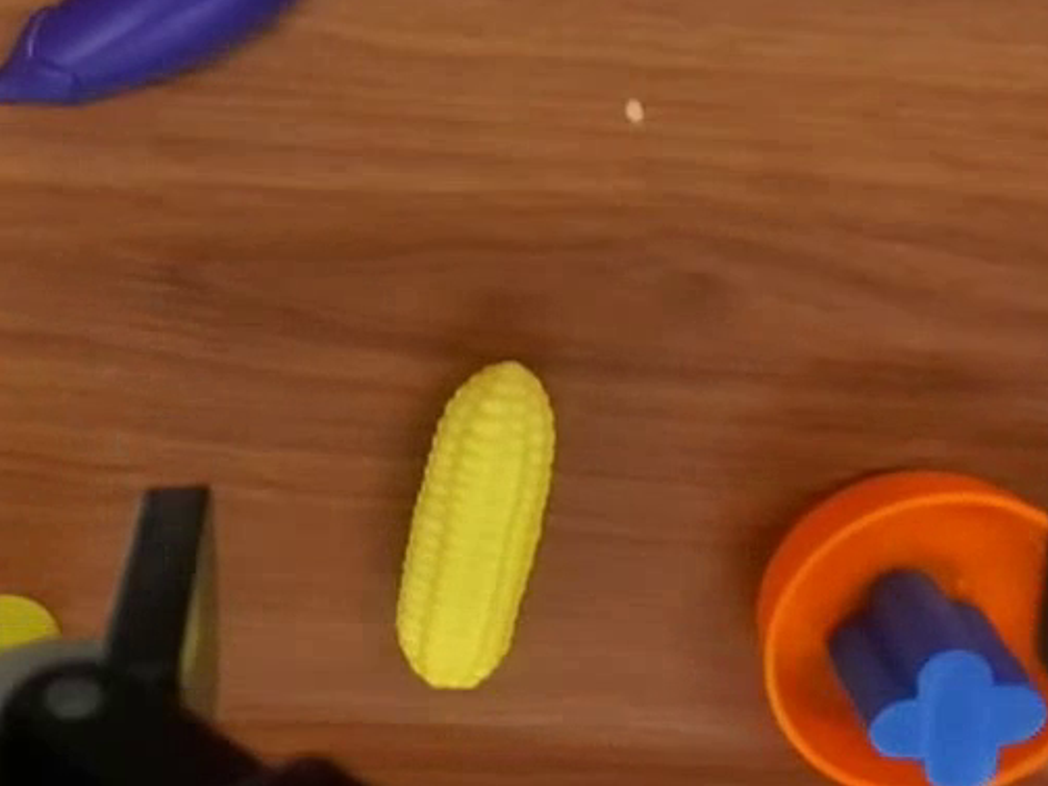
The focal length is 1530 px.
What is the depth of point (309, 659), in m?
0.450
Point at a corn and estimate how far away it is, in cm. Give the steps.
Pixel: (476, 526)
Opposite edges: (444, 688), (509, 361)
Size in the image = sqrt((509 - 444)**2 + (688 - 361)**2) = 333 px
True size ~ 8.9 cm
Depth = focal length * true size / size in the image = 1530 * 8.9 / 333 = 40.9 cm
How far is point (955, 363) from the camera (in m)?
0.407
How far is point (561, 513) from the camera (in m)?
0.429
